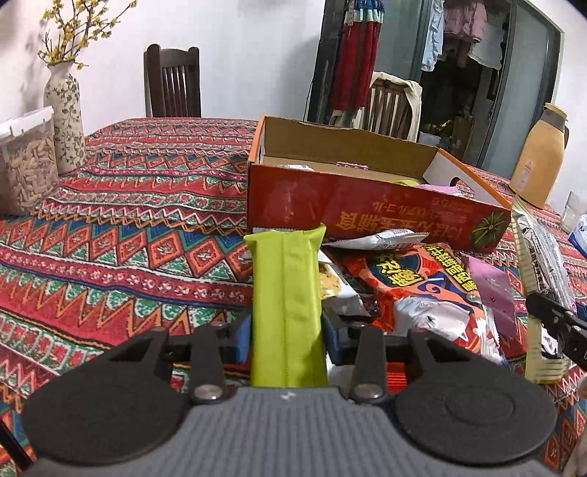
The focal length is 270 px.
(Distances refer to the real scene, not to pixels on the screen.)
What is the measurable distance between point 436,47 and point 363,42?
1396 millimetres

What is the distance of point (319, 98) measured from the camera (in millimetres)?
1653

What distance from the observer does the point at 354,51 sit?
1224 mm

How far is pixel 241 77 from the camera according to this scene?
1.63 m

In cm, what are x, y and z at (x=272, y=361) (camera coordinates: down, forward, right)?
(5.4, 11.8, -0.8)

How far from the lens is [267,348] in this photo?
0.402 ft

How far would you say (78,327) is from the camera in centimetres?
15.0

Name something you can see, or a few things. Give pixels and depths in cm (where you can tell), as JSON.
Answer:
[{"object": "patterned tablecloth", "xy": [128, 227], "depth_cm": 24.9}, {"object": "flower vase", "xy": [64, 113]}, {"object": "lime-green snack packet", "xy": [284, 293], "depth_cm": 14.2}, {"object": "red cardboard box", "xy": [352, 205], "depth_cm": 25.2}]

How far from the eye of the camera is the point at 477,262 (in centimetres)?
24.4

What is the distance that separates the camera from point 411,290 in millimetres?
170

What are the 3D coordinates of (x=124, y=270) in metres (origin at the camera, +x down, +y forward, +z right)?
(0.022, 0.202, -0.140)

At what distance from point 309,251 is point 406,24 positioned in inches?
91.13

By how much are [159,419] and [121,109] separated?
0.84 m

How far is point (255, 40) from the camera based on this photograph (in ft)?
4.84

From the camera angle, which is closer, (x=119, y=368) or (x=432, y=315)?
(x=119, y=368)

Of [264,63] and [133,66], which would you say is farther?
[264,63]

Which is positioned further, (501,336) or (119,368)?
(501,336)

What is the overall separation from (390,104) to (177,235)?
1.68m
